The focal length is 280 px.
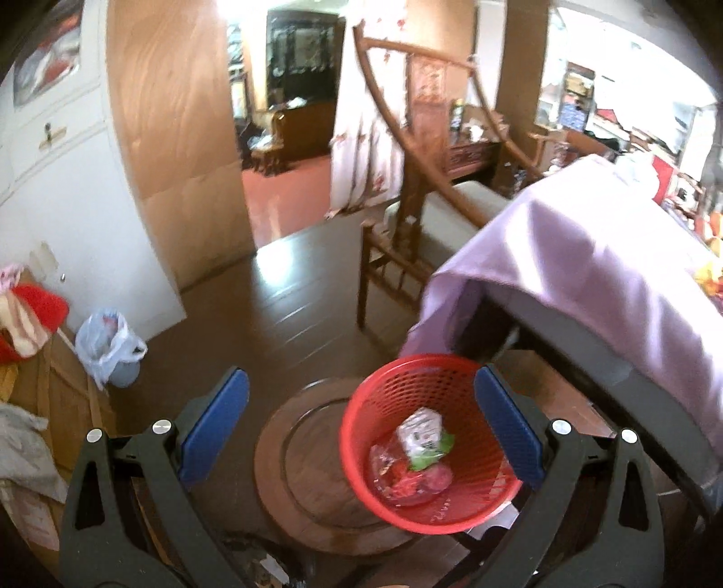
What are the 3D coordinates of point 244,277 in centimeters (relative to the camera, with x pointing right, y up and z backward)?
(-57.8, 5.9, -126.7)

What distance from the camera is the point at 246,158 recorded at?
2.855 meters

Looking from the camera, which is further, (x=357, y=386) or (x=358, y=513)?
(x=357, y=386)

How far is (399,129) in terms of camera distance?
1.699 feet

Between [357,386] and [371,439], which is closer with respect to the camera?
[371,439]

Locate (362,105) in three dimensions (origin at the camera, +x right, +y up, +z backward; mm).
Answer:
(-6, 1154, -1479)

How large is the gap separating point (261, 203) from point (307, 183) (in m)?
0.521

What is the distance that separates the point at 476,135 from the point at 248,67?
2855 millimetres

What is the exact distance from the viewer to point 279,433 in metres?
0.399

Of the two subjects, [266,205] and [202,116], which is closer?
[202,116]

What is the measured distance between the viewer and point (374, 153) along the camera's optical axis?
1719 millimetres

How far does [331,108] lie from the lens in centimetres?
278.9

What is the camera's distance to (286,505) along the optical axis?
31.3 cm

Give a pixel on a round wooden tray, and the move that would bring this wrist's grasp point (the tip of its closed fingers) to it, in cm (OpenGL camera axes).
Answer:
(294,452), offset (-10.9, -22.5, -24.8)

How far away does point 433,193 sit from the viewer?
795 millimetres

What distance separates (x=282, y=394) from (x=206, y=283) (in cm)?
73.4

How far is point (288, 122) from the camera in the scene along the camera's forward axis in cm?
259.8

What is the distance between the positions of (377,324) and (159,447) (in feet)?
3.389
